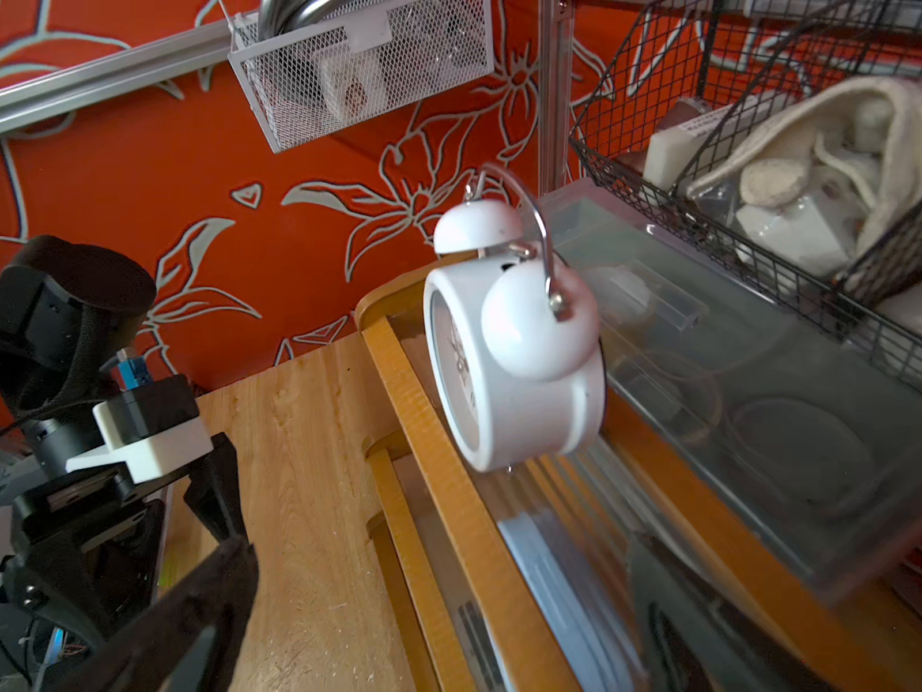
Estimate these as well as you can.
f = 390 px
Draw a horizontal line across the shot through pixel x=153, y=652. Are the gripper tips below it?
No.
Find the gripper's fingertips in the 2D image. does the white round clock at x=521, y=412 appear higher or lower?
Higher.
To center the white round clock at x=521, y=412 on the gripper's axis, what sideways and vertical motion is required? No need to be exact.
27 millimeters right; 9 millimeters up.
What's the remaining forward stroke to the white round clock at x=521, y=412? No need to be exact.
44 millimeters.
